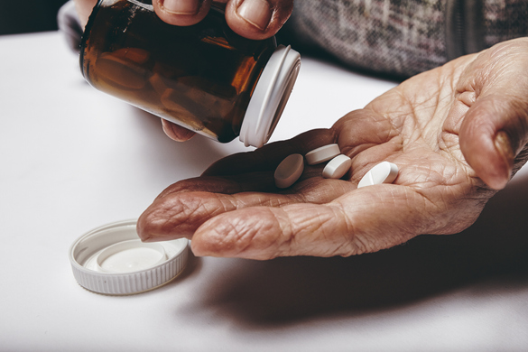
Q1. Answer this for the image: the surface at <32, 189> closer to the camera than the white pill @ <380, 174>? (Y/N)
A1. N

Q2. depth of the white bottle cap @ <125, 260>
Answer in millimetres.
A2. That's 245 millimetres.

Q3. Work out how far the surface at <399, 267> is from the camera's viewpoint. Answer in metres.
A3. Estimated at 0.242 metres.

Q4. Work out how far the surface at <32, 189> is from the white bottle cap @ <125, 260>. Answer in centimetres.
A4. Best guess: 7.5 centimetres.

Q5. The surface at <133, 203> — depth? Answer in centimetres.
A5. I'd estimate 28.3 centimetres.

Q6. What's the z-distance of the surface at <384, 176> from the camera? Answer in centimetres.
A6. 23.5 centimetres or so.

